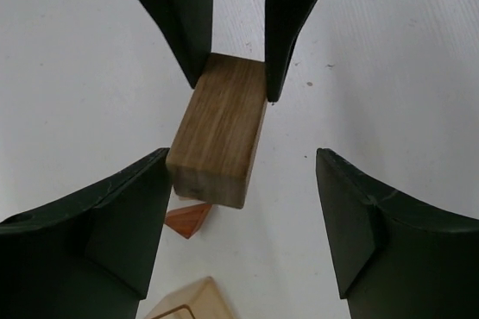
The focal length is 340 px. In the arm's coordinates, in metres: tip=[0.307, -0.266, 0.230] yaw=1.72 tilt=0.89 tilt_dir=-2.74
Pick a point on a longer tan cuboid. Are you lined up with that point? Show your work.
Longer tan cuboid: at (211, 155)
Spot straight below the gripper: (242, 156)
Error right in the image: about -0.003 m
Error up in the image: about 0.003 m
Image right, in the arm's axes = (cos(yaw), sin(yaw)) = (cos(1.72), sin(1.72)) = (-0.149, 0.989)
Image up, in the arm's axes = (-sin(yaw), cos(yaw)) = (-0.989, -0.149)
Move = error right * image right + error up * image up = -0.003 * (-0.149, 0.989) + 0.003 * (-0.989, -0.149) = (-0.003, -0.003) m
Target = tip + move = (0.307, -0.266) + (-0.003, -0.003) = (0.304, -0.269) m
Distance to move = sqrt((-0.003)^2 + (-0.003)^2) = 0.004 m
Lined up (within 0.02 m)? 0.004 < 0.02, so yes
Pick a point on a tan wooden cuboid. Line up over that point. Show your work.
Tan wooden cuboid: at (198, 302)
Spot straight below the gripper: (242, 156)
Error right in the image: about -0.108 m
Error up in the image: about -0.183 m
Image right, in the arm's axes = (cos(yaw), sin(yaw)) = (cos(1.72), sin(1.72)) = (-0.149, 0.989)
Image up, in the arm's axes = (-sin(yaw), cos(yaw)) = (-0.989, -0.149)
Move = error right * image right + error up * image up = -0.108 * (-0.149, 0.989) + (-0.183) * (-0.989, -0.149) = (0.197, -0.080) m
Target = tip + move = (0.307, -0.266) + (0.197, -0.080) = (0.504, -0.346) m
Distance to move = sqrt(0.197^2 + (-0.080)^2) = 0.213 m
Lined up already (within 0.02 m)? 0.213 >= 0.02, so no
